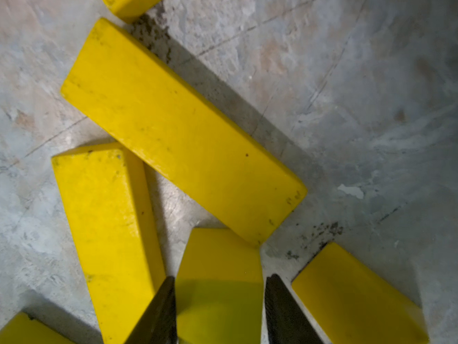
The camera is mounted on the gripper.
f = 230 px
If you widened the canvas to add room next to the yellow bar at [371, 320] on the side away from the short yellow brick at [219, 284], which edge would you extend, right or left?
Right
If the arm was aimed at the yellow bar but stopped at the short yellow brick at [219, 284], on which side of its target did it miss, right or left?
Left
